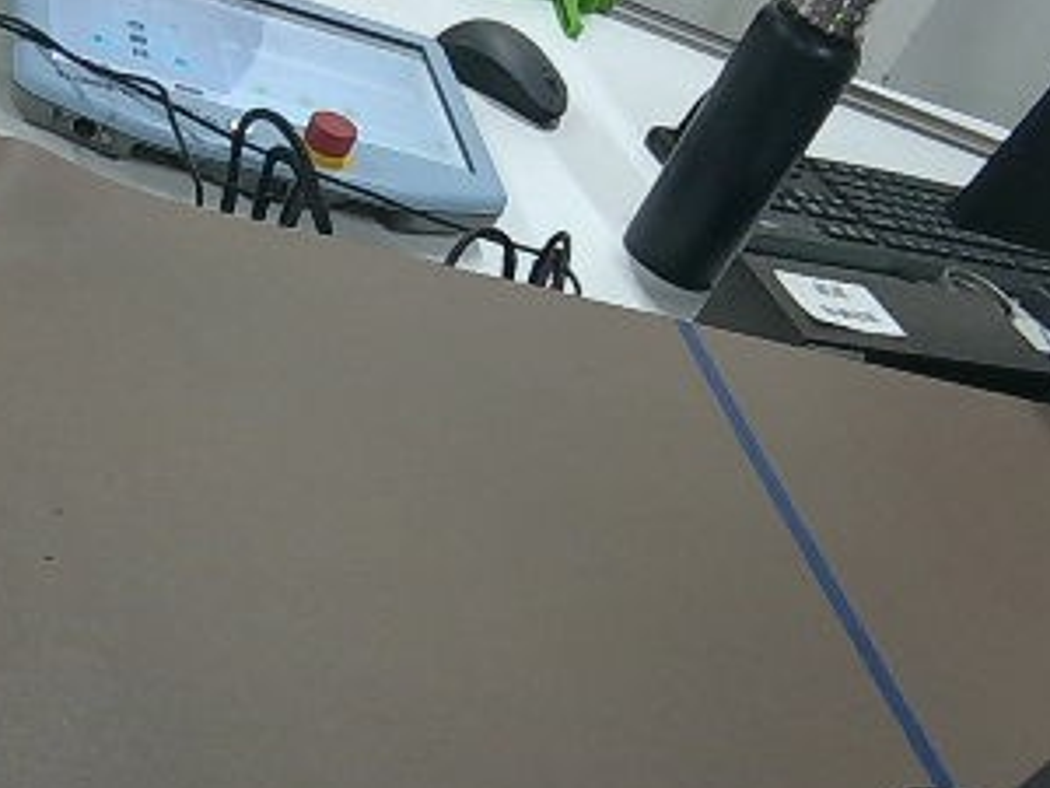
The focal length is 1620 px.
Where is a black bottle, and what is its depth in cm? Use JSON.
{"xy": [775, 92], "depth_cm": 99.0}
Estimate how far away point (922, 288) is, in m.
1.049
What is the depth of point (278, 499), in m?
0.549
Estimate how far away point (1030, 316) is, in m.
1.157
